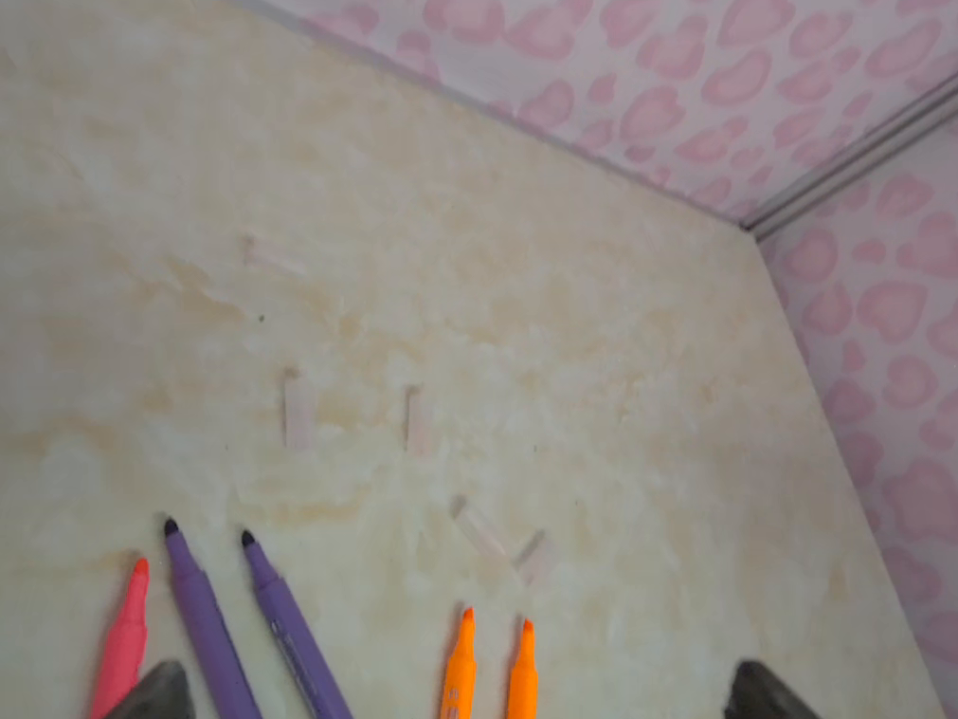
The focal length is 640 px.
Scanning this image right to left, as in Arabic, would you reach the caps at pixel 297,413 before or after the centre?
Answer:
after
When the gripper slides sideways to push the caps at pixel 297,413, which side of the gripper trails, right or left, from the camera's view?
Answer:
right
